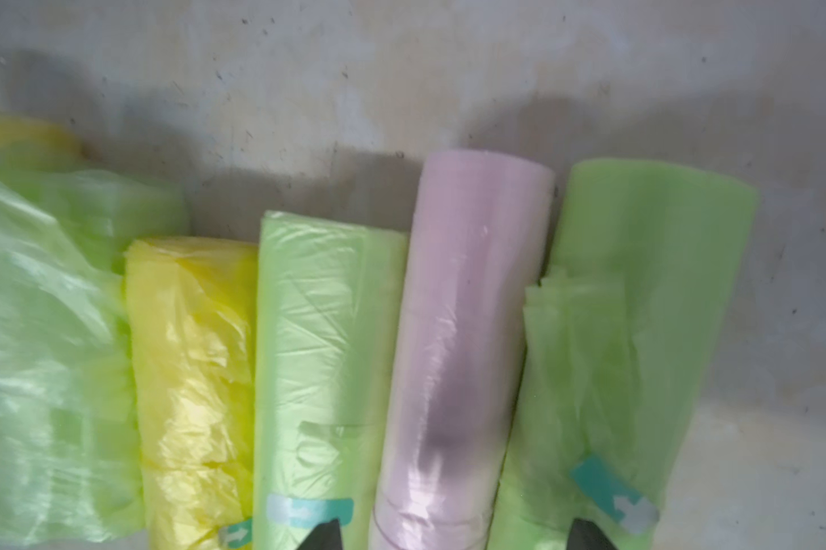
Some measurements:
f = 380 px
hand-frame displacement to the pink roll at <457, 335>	left 0.00 metres, up 0.03 metres and forward 0.03 metres
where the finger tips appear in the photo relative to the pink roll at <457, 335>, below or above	below
